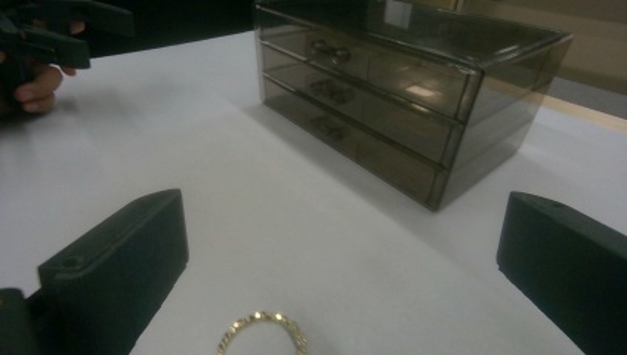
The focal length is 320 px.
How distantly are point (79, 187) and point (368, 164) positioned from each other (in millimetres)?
231

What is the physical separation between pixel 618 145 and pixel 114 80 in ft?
1.868

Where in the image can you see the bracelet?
(263, 333)

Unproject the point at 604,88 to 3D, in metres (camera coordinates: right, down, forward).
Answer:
(0.950, -0.295, 1.038)

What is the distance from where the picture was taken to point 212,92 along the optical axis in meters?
0.393

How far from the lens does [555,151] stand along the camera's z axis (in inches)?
11.79

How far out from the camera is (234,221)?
0.740ft

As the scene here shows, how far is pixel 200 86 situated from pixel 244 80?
57mm

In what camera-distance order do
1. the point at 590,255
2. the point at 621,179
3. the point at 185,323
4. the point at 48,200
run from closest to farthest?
the point at 590,255 → the point at 185,323 → the point at 48,200 → the point at 621,179

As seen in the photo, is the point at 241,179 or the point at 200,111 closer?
the point at 241,179

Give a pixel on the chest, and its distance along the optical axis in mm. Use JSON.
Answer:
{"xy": [400, 95], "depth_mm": 217}

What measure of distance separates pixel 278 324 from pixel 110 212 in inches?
5.93

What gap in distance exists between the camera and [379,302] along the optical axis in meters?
0.178

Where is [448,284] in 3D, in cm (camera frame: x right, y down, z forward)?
(8.0, 6.2, 18.6)

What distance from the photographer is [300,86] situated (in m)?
0.300

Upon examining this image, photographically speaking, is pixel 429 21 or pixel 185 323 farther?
pixel 429 21

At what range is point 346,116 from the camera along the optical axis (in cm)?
26.6

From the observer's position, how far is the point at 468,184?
24.4cm

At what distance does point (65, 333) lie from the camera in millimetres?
53
